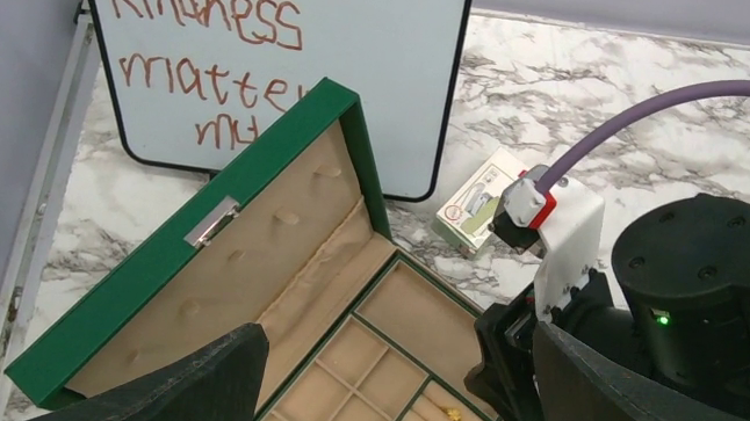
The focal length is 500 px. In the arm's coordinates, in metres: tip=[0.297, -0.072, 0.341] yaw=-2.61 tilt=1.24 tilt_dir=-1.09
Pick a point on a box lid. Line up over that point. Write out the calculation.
Box lid: at (43, 369)
Where the gripper would land: (358, 417)
Offset right in the picture ≈ -0.153 m
Offset up in the picture ≈ 0.005 m
Picture right, in the arm's axes = (cos(yaw), sin(yaw)) = (cos(-2.61), sin(-2.61)) = (-0.862, -0.507)
Picture up, in the arm's axes = (-sin(yaw), cos(yaw)) = (0.507, -0.862)
Move = offset right × picture right + offset up × picture up = -0.153 × (-0.862, -0.507) + 0.005 × (0.507, -0.862) = (0.134, 0.073) m
Goal = tip + move = (0.297, -0.072) + (0.134, 0.073) = (0.431, 0.001) m
Length of the move = √(0.134² + 0.073²) = 0.153 m
Lined up to begin with (within 0.02 m)? 0.153 ≥ 0.02, so no
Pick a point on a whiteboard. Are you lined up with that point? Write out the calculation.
Whiteboard: at (217, 50)
Where the gripper would land: (358, 417)
Offset right in the picture ≈ -0.132 m
Offset up in the picture ≈ 0.285 m
Picture right, in the arm's axes = (cos(yaw), sin(yaw)) = (cos(-2.61), sin(-2.61)) = (-0.862, -0.507)
Picture up, in the arm's axes = (-sin(yaw), cos(yaw)) = (0.507, -0.862)
Move = offset right × picture right + offset up × picture up = -0.132 × (-0.862, -0.507) + 0.285 × (0.507, -0.862) = (0.258, -0.179) m
Goal = tip + move = (0.297, -0.072) + (0.258, -0.179) = (0.555, -0.251) m
Length of the move = √(0.258² + (-0.179)²) = 0.314 m
Lined up (within 0.02 m)? 0.314 ≥ 0.02, so no
